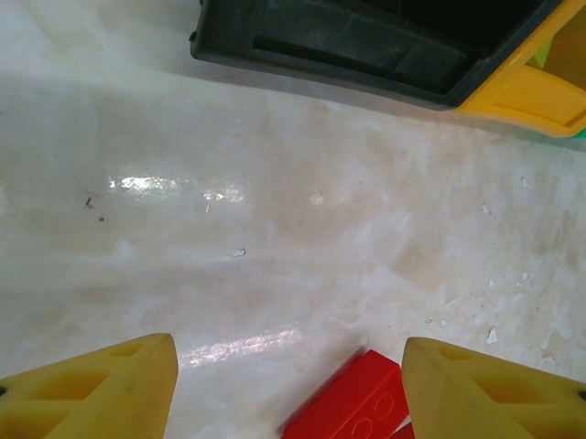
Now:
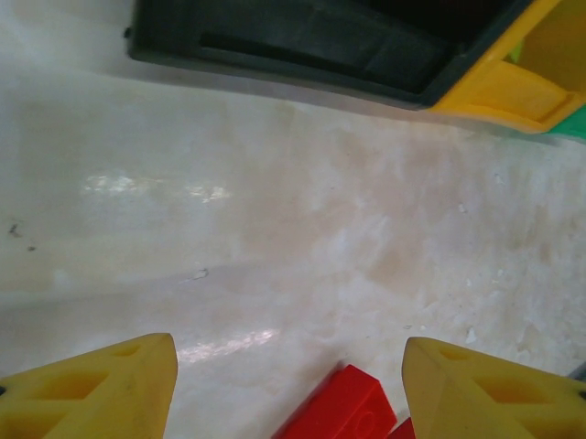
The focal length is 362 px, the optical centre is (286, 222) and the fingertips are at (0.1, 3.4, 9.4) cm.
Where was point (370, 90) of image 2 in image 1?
[398, 90]
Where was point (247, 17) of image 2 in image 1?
[292, 24]
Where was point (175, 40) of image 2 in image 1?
[232, 43]
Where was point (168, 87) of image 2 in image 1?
[220, 85]
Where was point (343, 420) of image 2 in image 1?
[360, 402]
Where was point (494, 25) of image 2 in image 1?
[517, 31]
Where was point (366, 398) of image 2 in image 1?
[385, 381]
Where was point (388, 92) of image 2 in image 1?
[415, 93]
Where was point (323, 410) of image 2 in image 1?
[344, 389]
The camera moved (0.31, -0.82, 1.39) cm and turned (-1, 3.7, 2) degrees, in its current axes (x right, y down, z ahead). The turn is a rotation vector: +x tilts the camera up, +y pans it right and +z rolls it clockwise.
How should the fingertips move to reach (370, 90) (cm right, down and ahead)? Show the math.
In image 1: (398, 90)
Lens distortion: small
With the camera's turn undone = (398, 90) rotated by (1, -3.7, -2) degrees = (369, 82)
Disparity in y = 82 - 90 = -8 px, too small to triangulate
Depth ~ 13.0 cm
Right of the camera = (x - centre x) * depth / focal length = (370 - 286) * 13.0 / 362 = 3.0 cm
Down from the camera = (y - centre y) * depth / focal length = (90 - 222) * 13.0 / 362 = -4.7 cm
Offset = (right, down, depth) - fingertips = (3.0, -4.7, 13.0) - (0.1, 3.4, 9.4) = (2.9, -8.1, 3.6) cm
Is that point where the fingertips would close? no
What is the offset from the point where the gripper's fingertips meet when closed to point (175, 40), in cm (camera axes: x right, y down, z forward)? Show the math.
In image 1: (232, 43)
Lens distortion: small
With the camera's turn undone = (232, 43) rotated by (1, -3.7, -2) degrees = (201, 35)
Disparity in x = 201 - 175 = 26 px
Pixels from centre = 201 - 286 = -85 px
Depth = (focal length * move right - pixels from centre * move ahead) / disparity = (362 * 0.31 - (-85) * 1.39) / 26 = (112.22 - (-118.15)) / 26 = 230.37 / 26 = 8.9 cm
Right of the camera = (x - centre x) * depth / focal length = (175 - 286) * 8.9 / 362 = -2.7 cm
Down from the camera = (y - centre y) * depth / focal length = (40 - 222) * 8.9 / 362 = -4.5 cm
Offset = (right, down, depth) - fingertips = (-2.7, -4.5, 8.9) - (0.1, 3.4, 9.4) = (-2.8, -7.9, -0.5) cm
Is that point where the fingertips would close? no
